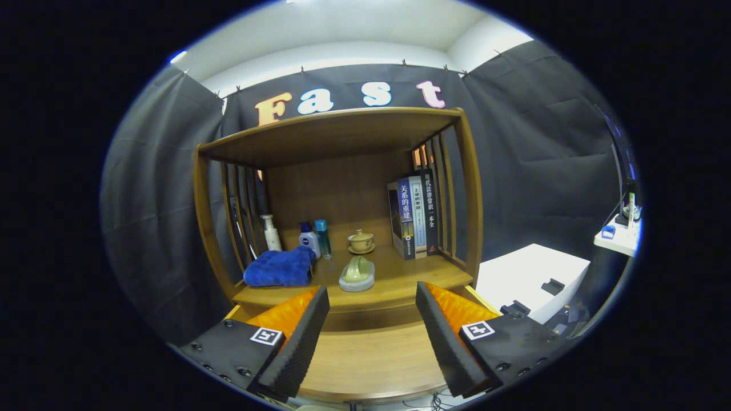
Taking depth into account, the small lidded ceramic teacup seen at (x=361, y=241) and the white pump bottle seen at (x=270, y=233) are 29.7 centimetres apart.
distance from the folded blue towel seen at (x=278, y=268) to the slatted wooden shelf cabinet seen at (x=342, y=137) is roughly 37.5 centimetres
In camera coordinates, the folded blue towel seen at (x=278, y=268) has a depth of 37.2 centimetres.
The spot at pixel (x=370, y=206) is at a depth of 63.2 centimetres.
